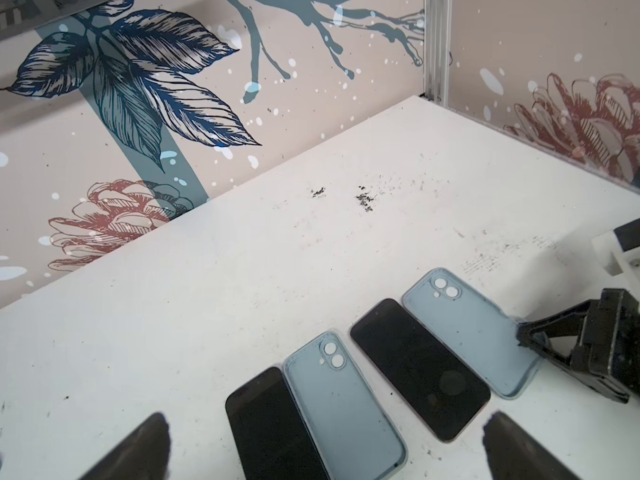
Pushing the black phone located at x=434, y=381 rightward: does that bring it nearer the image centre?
no
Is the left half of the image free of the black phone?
yes
